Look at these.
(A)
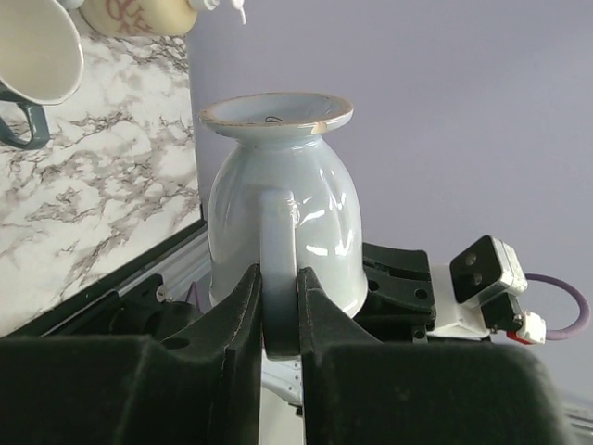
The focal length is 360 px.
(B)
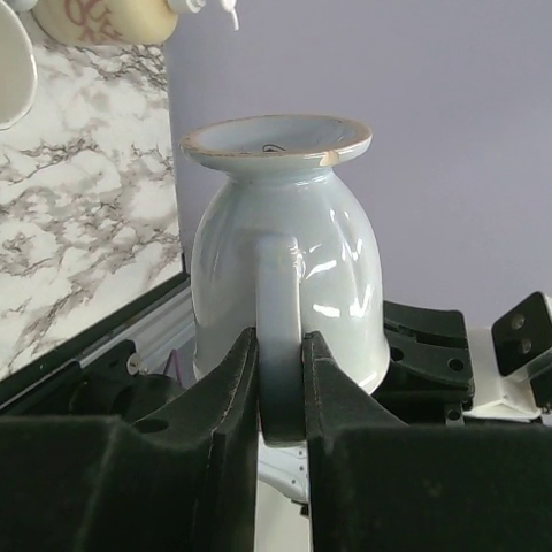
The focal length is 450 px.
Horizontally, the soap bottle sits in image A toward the left.
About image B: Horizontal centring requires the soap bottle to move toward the right.
